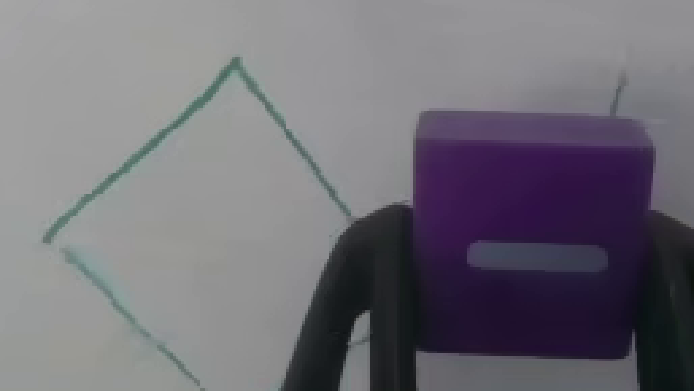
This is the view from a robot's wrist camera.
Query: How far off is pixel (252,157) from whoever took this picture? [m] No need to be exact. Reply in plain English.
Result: The camera sees pixel (252,157) at a depth of 0.15 metres.
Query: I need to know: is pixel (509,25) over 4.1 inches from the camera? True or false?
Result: true
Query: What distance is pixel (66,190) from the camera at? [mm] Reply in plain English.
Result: The distance between the lens and pixel (66,190) is 151 millimetres.
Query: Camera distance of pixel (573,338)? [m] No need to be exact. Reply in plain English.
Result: The camera sees pixel (573,338) at a depth of 0.11 metres.
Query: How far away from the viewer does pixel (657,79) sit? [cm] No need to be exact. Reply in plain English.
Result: Relative to the camera, pixel (657,79) sits at a depth of 14 centimetres.
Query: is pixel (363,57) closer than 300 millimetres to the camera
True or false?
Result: true
